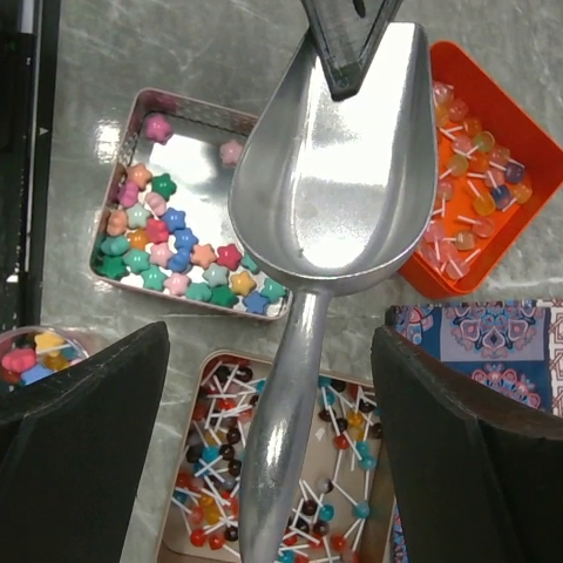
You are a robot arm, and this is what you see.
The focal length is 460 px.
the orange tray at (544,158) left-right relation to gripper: right
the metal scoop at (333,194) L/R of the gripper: right
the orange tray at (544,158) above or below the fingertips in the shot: above
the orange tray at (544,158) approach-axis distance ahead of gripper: 12.1 inches
